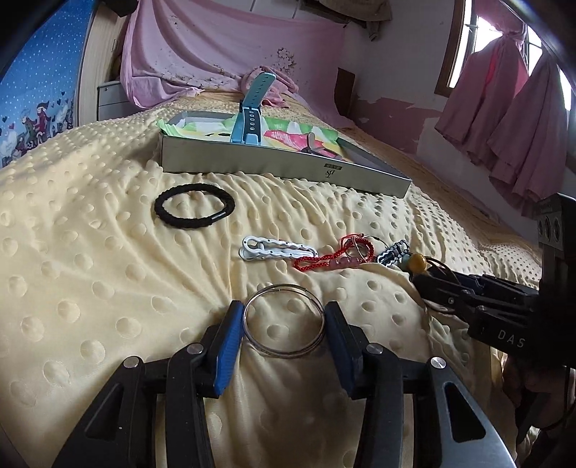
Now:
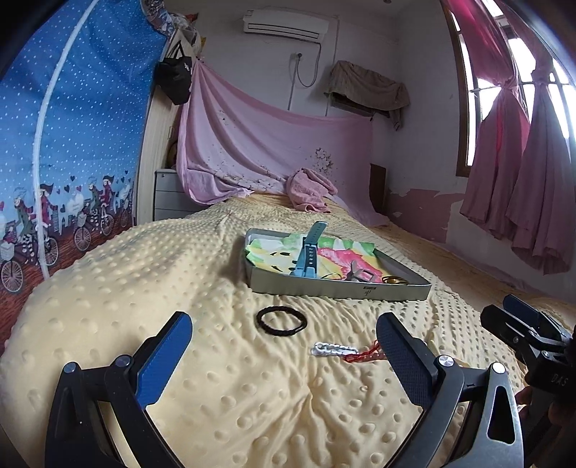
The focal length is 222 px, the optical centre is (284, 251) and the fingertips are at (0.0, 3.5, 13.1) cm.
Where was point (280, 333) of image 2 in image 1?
[187, 223]
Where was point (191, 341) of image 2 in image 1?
[45, 253]
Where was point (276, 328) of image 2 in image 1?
[182, 215]
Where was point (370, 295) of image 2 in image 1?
[333, 177]
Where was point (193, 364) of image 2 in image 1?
[41, 289]
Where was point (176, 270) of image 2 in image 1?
[68, 163]
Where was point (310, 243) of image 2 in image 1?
[250, 106]
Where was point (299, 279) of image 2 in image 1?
[231, 147]
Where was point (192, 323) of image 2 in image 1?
[58, 226]
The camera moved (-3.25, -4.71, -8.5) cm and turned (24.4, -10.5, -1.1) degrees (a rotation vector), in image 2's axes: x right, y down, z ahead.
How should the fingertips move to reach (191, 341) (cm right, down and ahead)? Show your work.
Same point in image 1: (45, 253)
Lens distortion: too large to triangulate
Depth ≈ 16.4 cm
Right of the camera ≈ -7.8 cm
Down from the camera ≈ 7.6 cm
Offset = (right, down, depth) - fingertips = (-7.8, 7.6, 16.4) - (0.0, 3.5, 13.1) = (-7.8, 4.1, 3.3) cm
Between the fingers? no
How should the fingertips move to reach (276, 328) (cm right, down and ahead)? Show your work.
Same point in image 1: (182, 215)
Lens distortion: too large to triangulate
Depth ≈ 22.6 cm
Right of the camera ≈ -0.9 cm
Down from the camera ≈ 8.2 cm
Offset = (right, down, depth) - fingertips = (-0.9, 8.2, 22.6) - (0.0, 3.5, 13.1) = (-0.9, 4.7, 9.5) cm
Between the fingers? no
